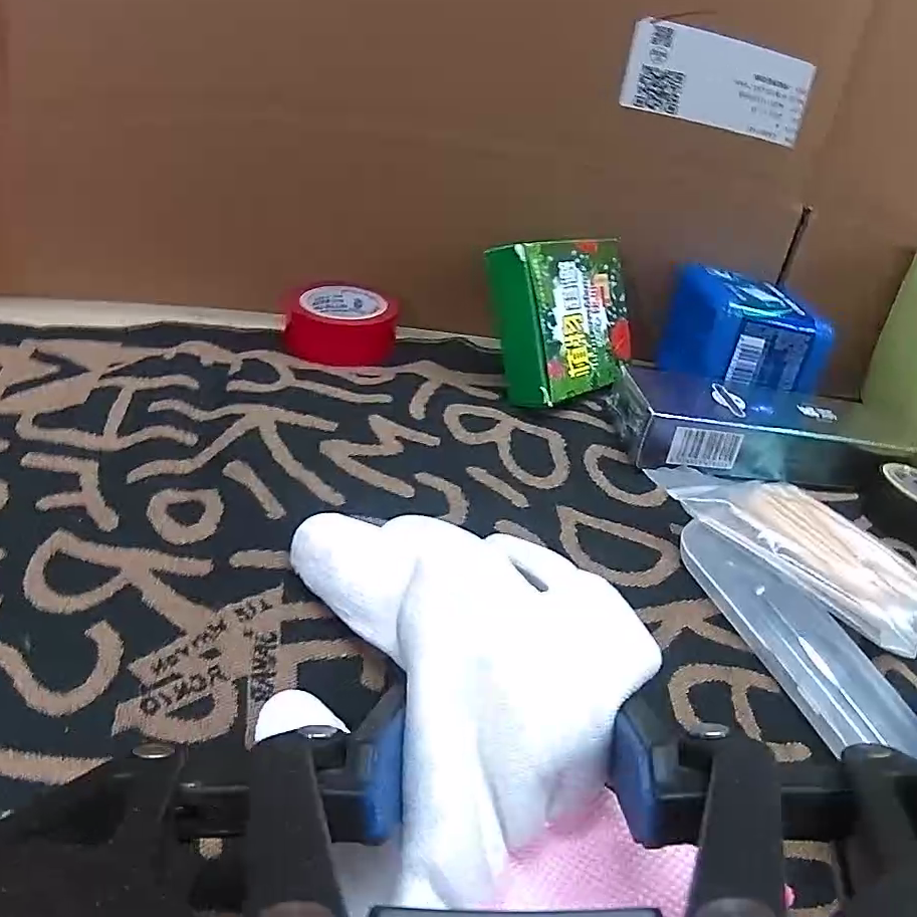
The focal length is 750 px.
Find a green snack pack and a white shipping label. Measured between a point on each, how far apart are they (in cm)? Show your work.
Green snack pack: at (554, 292), depth ~ 26.6 cm
White shipping label: at (694, 74), depth ~ 25.4 cm
Offset across the image ~ 11.1 cm
Depth offset = 26.6 - 25.4 = 1.2 cm
Total distance = sqrt(offset across the image**2 + depth offset**2) = sqrt(11.1**2 + 1.2**2) = 11.2 cm
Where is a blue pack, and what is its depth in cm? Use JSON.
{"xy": [744, 332], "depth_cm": 28.0}
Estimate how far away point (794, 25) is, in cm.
23.9
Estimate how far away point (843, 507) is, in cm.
27.7
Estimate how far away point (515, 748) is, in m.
0.124
